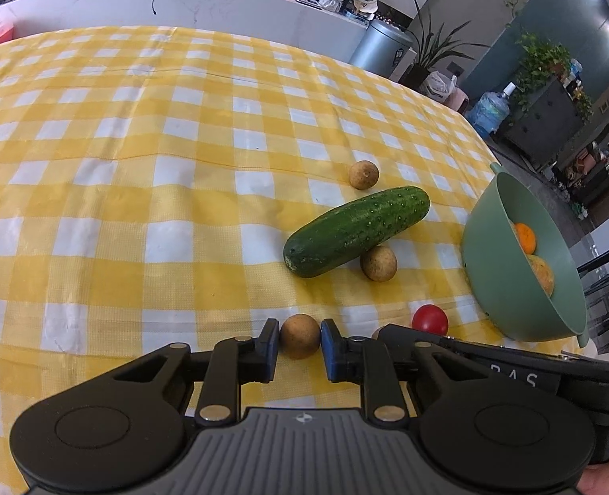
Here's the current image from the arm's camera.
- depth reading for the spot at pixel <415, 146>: 37.8 cm.
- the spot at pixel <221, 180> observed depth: 21.1 cm.
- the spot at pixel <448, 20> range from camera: 146.1 cm.
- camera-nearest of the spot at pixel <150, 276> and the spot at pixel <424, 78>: The spot at pixel <150, 276>.
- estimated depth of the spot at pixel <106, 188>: 16.9 cm.
